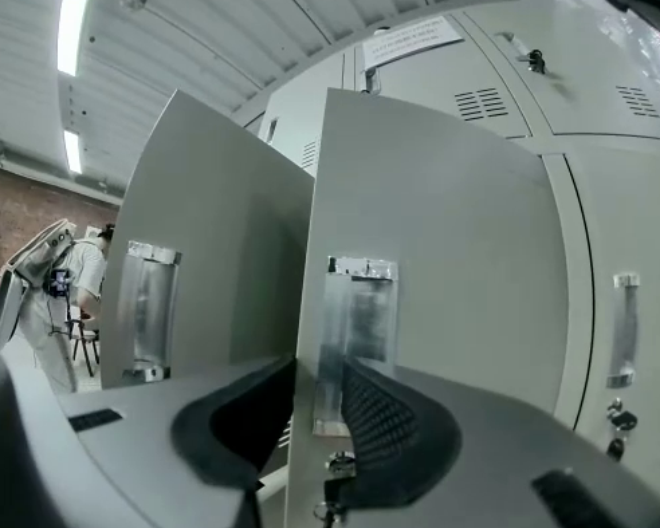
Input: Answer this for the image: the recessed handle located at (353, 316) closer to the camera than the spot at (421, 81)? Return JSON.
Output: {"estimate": true}
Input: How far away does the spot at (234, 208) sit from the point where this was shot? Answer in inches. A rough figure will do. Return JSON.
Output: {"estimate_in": 7}
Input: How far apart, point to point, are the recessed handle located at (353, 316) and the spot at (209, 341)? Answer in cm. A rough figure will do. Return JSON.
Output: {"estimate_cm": 13}
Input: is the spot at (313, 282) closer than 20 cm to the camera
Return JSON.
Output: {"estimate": true}
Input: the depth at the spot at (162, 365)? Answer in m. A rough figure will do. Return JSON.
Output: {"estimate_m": 0.12}
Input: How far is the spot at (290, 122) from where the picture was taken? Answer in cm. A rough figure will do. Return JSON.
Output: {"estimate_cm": 44}
